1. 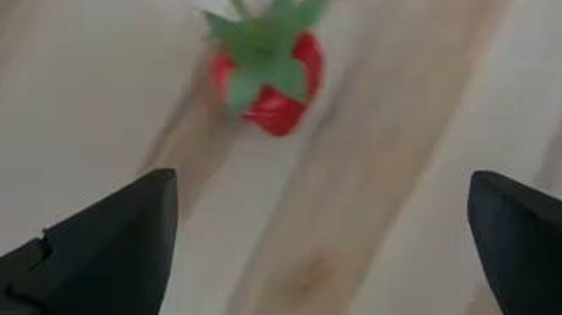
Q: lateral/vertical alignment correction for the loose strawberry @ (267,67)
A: 0.013 m to the left, 0.015 m up
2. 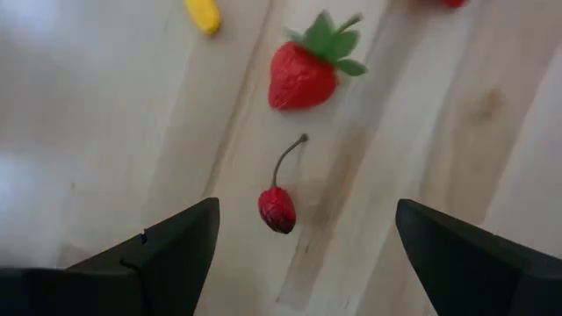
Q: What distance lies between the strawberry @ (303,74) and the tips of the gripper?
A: 0.057 m
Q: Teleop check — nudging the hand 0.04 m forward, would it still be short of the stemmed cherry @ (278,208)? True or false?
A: false
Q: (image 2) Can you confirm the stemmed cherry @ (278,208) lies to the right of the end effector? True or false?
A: false
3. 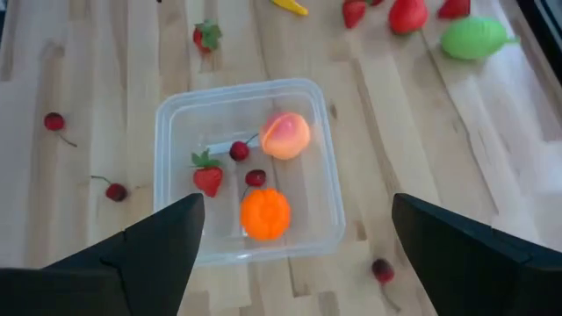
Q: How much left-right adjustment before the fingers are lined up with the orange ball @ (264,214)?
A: 0.026 m to the left
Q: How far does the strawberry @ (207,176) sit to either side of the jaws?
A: 0.090 m to the left
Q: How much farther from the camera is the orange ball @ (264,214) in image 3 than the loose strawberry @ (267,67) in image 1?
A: 0.139 m
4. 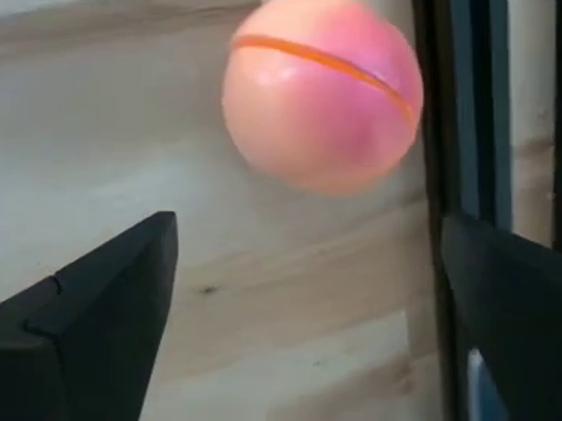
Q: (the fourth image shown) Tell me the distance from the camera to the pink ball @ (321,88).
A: 0.111 m
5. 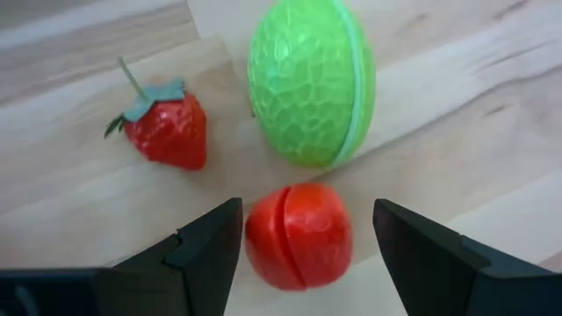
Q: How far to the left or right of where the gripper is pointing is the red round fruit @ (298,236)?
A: 0.004 m to the left
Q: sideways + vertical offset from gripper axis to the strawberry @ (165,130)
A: 0.054 m to the left, 0.030 m up
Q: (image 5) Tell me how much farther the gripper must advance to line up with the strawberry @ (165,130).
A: 0.006 m
